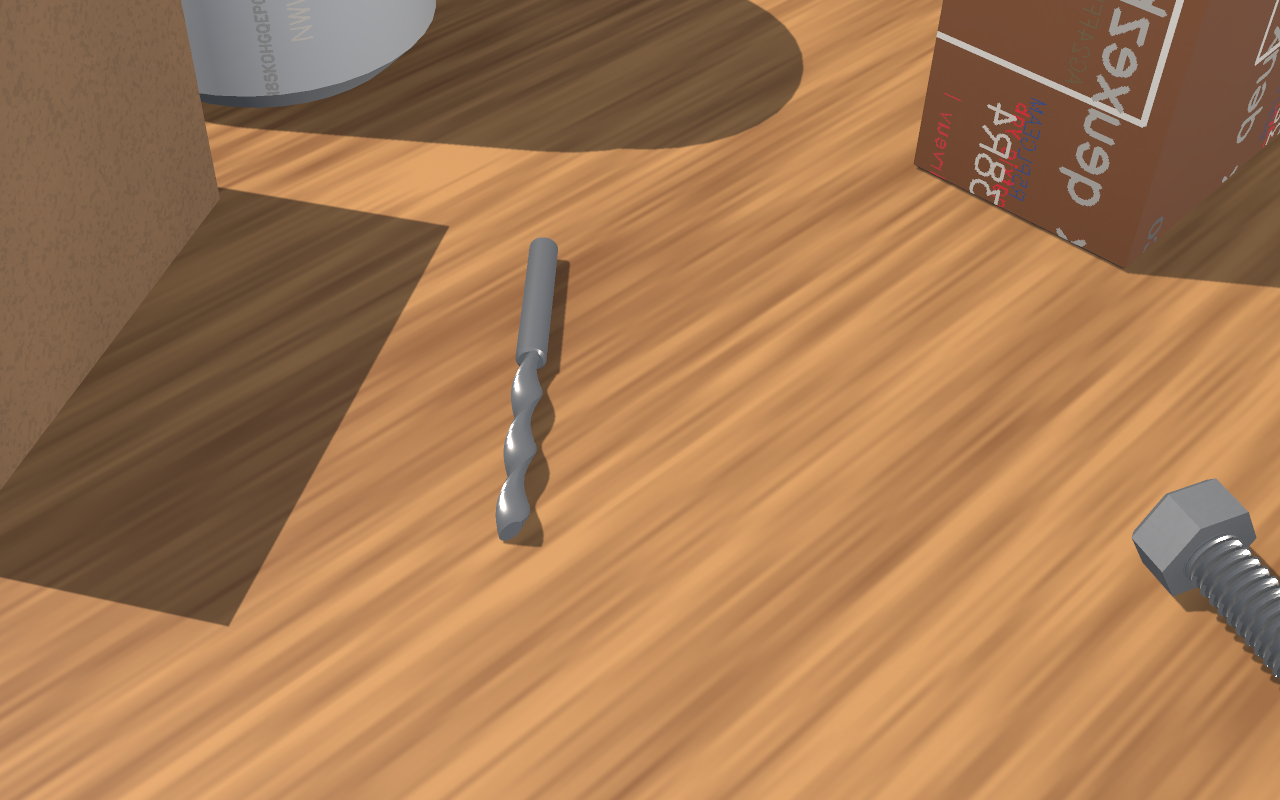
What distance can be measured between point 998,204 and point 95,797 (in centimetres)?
16.1

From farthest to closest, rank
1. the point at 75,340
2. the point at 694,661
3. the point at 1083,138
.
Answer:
the point at 1083,138 → the point at 75,340 → the point at 694,661

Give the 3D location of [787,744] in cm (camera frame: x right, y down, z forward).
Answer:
(1.7, 3.9, 17.2)

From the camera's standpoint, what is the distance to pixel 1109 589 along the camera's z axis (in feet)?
0.622

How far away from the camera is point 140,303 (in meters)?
0.223

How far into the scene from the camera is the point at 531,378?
0.690 feet

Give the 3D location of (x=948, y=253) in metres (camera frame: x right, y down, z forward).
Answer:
(0.048, -0.023, 0.239)

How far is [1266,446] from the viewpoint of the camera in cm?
20.9

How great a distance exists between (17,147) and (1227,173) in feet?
0.609

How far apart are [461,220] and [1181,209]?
114mm

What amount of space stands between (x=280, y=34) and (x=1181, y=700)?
0.169 m

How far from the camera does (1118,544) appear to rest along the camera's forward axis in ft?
0.640

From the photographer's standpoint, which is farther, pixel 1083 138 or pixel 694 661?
pixel 1083 138

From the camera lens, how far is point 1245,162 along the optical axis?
0.845 ft

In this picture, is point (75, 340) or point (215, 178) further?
point (215, 178)

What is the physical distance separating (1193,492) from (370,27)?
0.499 feet

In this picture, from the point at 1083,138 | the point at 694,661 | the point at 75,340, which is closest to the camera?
the point at 694,661

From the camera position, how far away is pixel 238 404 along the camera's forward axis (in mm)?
209

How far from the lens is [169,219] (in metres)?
0.227

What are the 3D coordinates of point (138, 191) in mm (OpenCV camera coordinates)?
(-71, -30, 216)

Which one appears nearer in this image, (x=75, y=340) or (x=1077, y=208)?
(x=75, y=340)

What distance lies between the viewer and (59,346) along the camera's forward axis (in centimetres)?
20.3

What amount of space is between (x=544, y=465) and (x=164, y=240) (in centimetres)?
7.1
